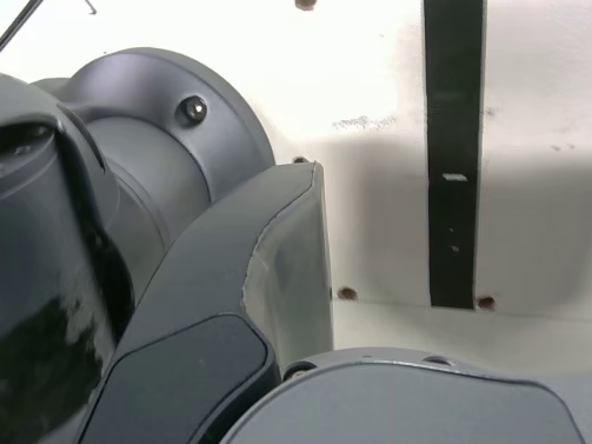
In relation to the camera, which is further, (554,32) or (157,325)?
(554,32)

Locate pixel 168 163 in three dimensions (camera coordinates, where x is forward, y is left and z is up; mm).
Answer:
(172, 47, 22)

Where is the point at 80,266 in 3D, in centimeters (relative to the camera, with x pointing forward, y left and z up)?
(12.4, 5.7, -1.2)

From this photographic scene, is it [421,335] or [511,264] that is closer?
[511,264]

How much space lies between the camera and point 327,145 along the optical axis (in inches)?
7.38

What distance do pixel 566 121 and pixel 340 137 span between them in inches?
3.23

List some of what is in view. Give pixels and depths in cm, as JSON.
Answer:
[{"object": "Allen key", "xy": [28, 8], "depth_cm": 19.4}, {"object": "black strip", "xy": [454, 126], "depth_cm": 16.8}]

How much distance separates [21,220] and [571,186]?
17.6 centimetres

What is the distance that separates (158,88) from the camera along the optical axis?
178mm

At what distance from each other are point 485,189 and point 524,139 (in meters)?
0.024

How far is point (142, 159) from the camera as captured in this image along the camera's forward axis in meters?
0.164

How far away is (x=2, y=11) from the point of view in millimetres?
199

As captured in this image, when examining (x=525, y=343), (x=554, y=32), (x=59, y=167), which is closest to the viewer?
(x=59, y=167)

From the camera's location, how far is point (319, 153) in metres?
0.191

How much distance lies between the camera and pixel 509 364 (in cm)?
22.1

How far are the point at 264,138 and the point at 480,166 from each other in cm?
8.7

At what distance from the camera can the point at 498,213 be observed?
181 millimetres

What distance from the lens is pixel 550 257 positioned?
0.184m
